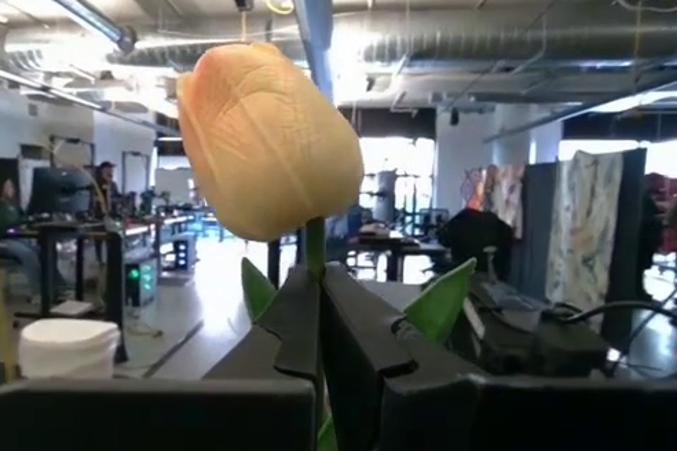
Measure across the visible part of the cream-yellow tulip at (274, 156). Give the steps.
True size ≈ 4.7 cm
Edges: (230, 45), (302, 224)
Size in pixels = √((302 - 230)² + (224 - 45)²) = 193 px
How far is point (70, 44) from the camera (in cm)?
438.3
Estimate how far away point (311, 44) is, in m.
3.013
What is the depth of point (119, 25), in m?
4.178
